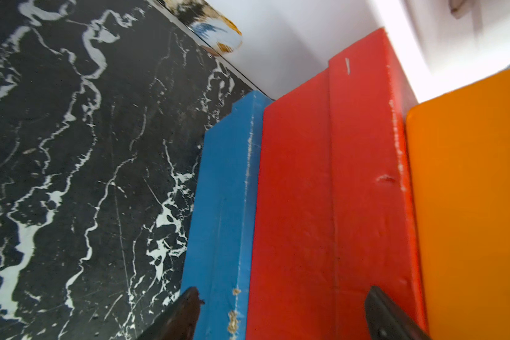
Input: Does the orange box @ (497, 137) lie on the left-hand or right-hand side of the gripper?
Output: right
Input: I want to point straight at the orange box. In my camera view, up or down?
Output: up
Input: In this picture, how far from the camera is the orange box? [cm] Roughly is fine.
Output: approx. 8 centimetres
